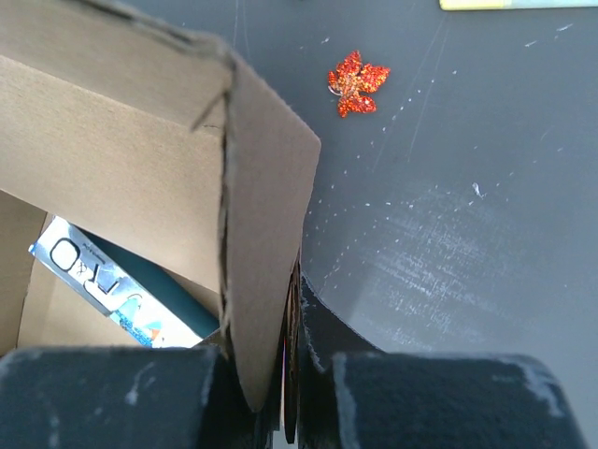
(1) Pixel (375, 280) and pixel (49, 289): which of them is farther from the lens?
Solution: pixel (49, 289)
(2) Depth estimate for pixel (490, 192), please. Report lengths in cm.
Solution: 27.1
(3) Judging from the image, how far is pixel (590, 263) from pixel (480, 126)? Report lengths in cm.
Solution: 12.9
